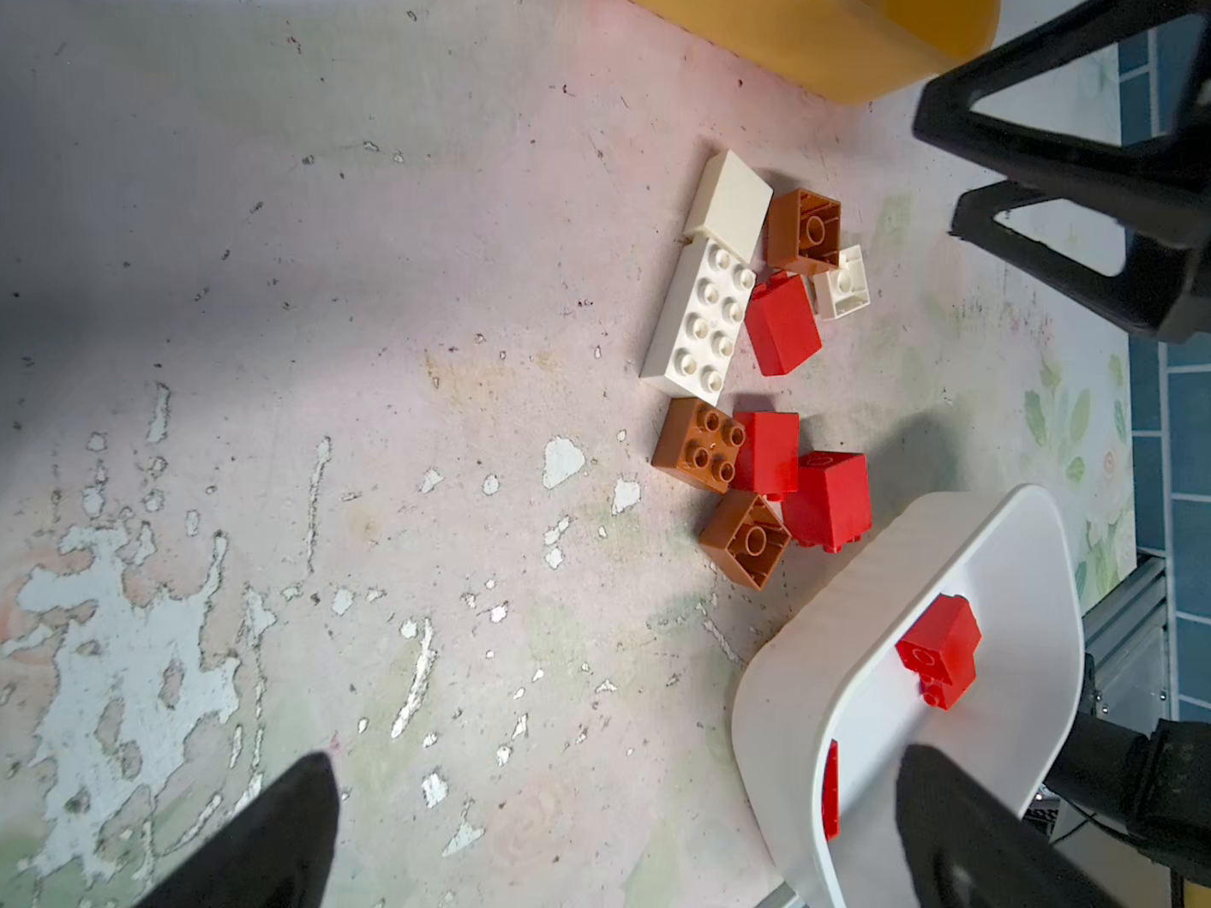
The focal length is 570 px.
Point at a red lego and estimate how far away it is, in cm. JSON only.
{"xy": [782, 327], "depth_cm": 28.7}
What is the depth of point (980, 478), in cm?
41.8
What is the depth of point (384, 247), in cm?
20.1
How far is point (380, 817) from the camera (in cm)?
20.7
